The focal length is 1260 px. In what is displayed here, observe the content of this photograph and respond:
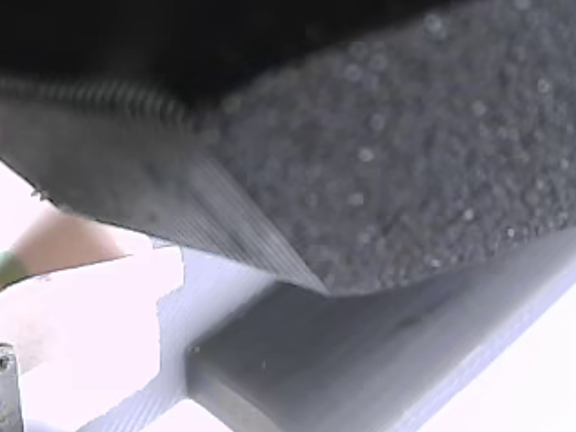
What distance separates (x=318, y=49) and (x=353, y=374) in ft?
0.267

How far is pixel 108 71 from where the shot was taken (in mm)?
61

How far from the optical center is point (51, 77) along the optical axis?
0.063 metres

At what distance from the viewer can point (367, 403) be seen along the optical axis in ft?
0.428

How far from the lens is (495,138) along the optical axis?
2.62 inches

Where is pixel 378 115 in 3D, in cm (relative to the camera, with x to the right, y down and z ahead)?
(0.4, -0.5, 6.1)

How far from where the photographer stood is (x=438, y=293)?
0.141m

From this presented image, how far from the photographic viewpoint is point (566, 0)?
0.056m

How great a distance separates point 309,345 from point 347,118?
3.01 inches

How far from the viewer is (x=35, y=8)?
62mm

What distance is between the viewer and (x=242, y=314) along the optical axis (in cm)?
13.7

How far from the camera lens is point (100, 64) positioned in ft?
0.200

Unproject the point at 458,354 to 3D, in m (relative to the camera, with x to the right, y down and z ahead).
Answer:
(0.019, 0.015, 0.137)

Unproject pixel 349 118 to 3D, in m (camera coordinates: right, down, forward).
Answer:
(0.003, -0.005, 0.061)
